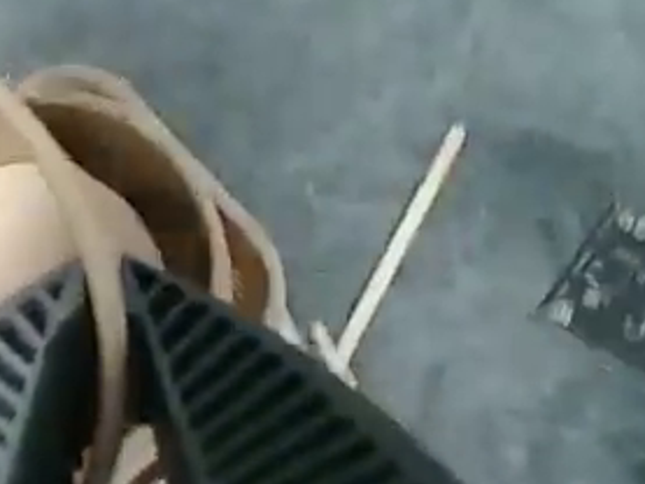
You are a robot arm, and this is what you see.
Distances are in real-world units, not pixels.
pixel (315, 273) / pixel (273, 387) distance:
26 centimeters
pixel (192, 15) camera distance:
39 centimeters
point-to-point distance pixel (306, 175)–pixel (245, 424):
28 centimeters
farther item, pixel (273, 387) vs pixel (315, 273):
pixel (315, 273)
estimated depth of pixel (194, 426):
10 centimeters
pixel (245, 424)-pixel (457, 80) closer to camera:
pixel (245, 424)
